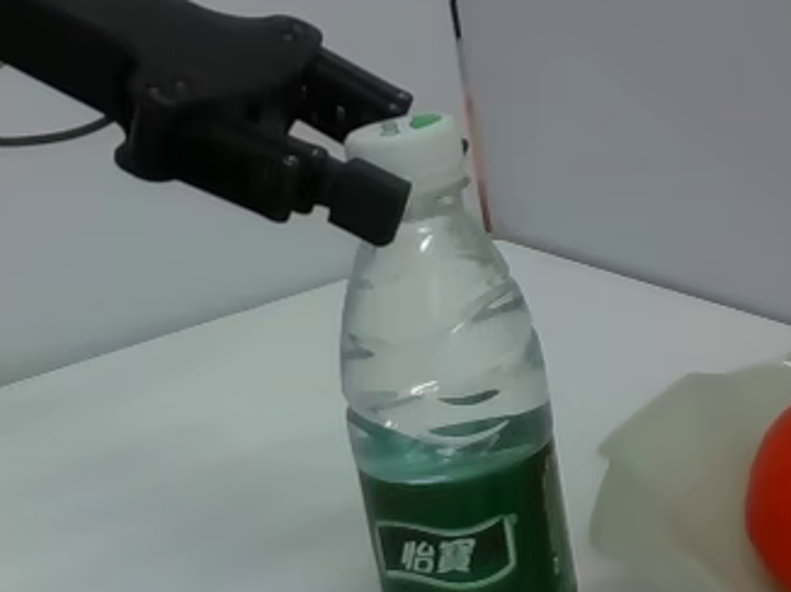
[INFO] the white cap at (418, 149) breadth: 19 mm
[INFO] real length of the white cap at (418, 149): 26 mm
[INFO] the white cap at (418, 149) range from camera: 392 mm
